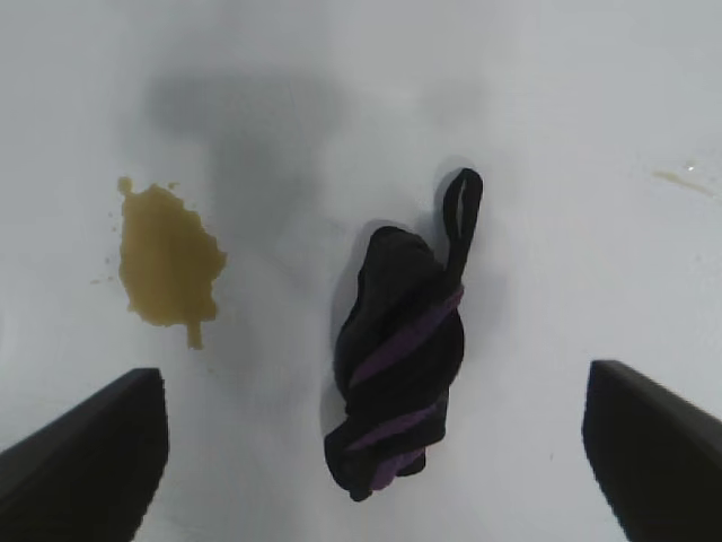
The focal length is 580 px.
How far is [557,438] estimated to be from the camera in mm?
235

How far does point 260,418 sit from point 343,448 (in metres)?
0.062

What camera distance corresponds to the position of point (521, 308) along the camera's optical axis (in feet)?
0.786

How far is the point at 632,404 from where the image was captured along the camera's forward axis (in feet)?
0.336

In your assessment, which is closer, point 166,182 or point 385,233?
point 385,233

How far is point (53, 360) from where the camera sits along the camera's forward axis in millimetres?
315

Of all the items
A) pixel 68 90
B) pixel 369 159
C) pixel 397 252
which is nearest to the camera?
pixel 397 252

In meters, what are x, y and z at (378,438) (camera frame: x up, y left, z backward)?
(-0.069, -0.005, -0.222)

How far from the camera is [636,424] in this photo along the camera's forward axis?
101mm

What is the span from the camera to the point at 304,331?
0.270 meters

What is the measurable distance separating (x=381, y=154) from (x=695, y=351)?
14.8 centimetres

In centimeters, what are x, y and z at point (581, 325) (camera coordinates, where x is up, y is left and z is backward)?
(-2.7, -8.7, -23.3)

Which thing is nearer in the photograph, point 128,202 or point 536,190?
point 536,190

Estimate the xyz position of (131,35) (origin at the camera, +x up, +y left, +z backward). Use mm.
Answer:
(113, 119, -297)

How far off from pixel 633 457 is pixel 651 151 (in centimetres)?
15.8

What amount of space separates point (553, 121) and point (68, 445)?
0.209m

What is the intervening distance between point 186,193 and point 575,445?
0.211m

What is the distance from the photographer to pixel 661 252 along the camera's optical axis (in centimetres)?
22.4

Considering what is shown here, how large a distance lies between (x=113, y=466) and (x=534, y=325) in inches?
7.03

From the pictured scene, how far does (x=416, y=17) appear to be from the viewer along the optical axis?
0.253m

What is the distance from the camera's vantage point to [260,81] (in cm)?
27.6

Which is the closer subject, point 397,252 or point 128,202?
point 397,252

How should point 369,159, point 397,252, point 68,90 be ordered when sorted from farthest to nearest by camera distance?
point 68,90
point 369,159
point 397,252
